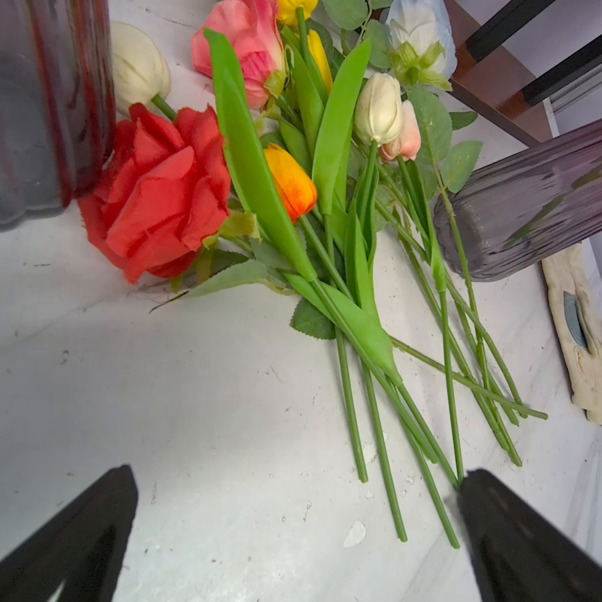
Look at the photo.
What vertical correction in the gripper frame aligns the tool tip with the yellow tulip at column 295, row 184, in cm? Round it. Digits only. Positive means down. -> -5
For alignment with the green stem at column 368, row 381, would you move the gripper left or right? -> right
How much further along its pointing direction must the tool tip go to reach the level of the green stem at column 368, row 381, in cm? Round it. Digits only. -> 12
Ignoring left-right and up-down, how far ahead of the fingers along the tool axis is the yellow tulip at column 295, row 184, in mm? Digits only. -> 137
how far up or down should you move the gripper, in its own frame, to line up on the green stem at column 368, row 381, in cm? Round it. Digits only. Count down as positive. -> 6
